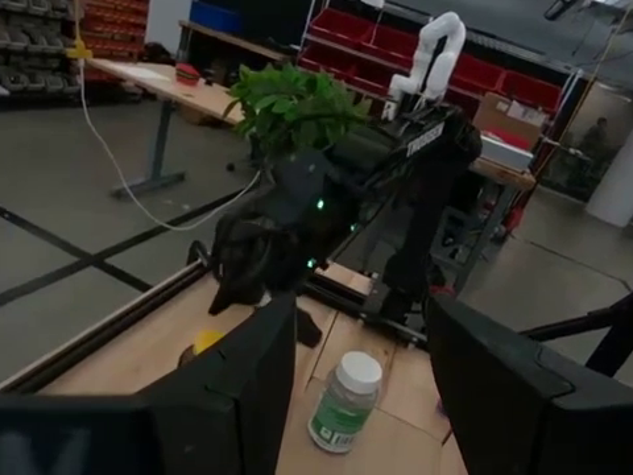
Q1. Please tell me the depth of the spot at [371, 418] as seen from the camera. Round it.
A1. ~0.6m

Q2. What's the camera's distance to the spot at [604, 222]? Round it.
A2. ~4.9m

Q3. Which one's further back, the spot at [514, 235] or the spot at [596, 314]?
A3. The spot at [514, 235]

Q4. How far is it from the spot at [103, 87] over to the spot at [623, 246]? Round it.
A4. ~5.7m

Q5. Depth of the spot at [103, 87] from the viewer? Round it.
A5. ~4.0m

